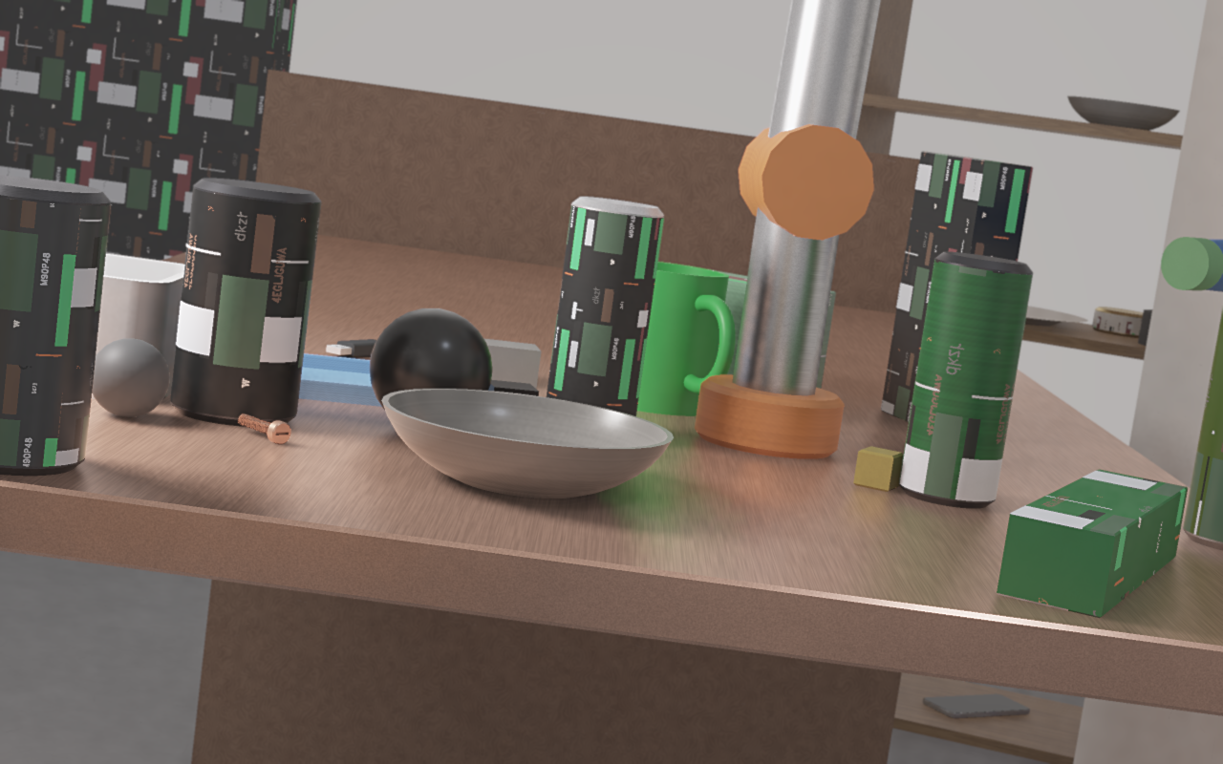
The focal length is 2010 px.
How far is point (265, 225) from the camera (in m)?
1.014
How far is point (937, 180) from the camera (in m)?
1.370
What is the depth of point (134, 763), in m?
2.382
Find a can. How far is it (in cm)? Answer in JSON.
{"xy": [605, 303], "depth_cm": 112.2}
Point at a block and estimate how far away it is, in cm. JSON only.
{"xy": [878, 469], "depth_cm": 109.9}
